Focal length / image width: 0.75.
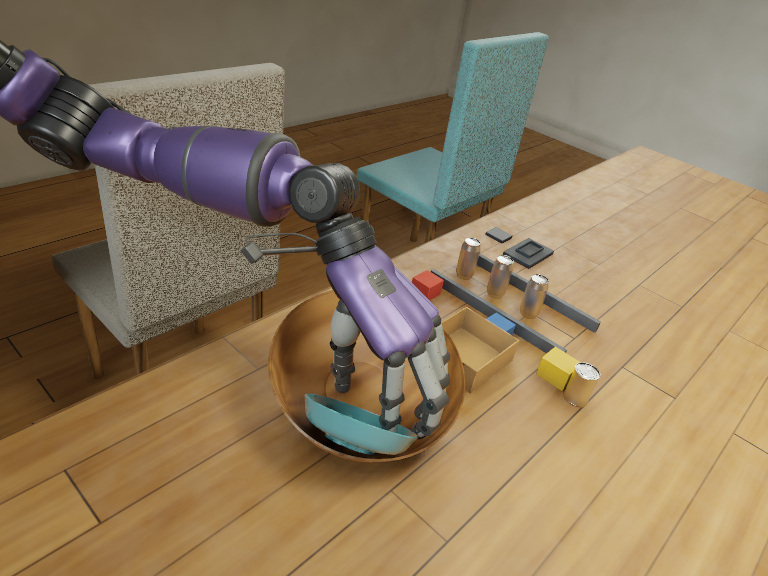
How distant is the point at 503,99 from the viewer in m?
2.119

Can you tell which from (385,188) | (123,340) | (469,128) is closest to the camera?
(123,340)

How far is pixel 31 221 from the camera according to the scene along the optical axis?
264.9cm

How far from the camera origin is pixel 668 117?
394.0 cm

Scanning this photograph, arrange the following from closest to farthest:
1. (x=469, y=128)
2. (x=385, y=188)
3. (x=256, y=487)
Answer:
(x=256, y=487), (x=469, y=128), (x=385, y=188)

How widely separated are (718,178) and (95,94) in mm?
2058

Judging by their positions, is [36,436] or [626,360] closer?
[36,436]

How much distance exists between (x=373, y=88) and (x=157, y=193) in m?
3.375

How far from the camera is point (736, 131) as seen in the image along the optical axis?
3692 millimetres

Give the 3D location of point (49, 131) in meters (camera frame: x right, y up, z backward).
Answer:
(-0.513, 0.240, -0.897)

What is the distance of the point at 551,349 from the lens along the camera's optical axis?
1168mm

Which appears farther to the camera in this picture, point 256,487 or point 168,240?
point 168,240

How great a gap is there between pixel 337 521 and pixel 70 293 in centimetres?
188.7

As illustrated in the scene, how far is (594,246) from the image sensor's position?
158.0 cm

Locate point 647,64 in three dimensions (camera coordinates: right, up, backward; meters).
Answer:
(1.765, 1.497, -3.916)

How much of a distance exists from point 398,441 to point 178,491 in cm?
32.0

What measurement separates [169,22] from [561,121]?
9.385 feet

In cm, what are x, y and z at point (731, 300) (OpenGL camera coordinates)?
(85.8, -3.1, -144.3)

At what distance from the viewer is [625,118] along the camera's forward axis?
162.89 inches

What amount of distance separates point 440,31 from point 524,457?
4.338 metres

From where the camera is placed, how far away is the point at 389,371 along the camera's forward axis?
32.10 inches

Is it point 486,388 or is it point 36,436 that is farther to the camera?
point 486,388

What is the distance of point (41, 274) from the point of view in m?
2.351
